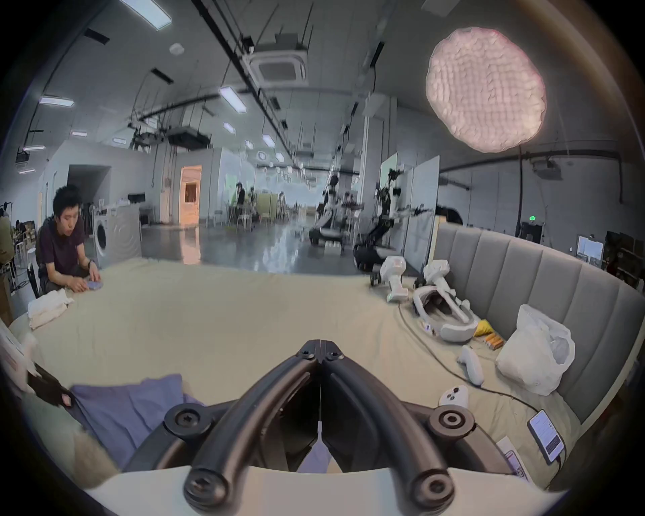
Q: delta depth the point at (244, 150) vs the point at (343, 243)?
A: About 8.0 feet further away.
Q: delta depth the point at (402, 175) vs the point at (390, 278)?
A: About 8.6 feet further away.
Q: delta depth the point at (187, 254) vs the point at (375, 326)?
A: About 7.1 feet further away.
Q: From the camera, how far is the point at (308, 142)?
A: 22.4 feet from the camera.
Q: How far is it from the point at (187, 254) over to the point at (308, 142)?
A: Just about 21.0 feet.
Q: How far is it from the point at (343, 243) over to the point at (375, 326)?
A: About 11.4 feet.
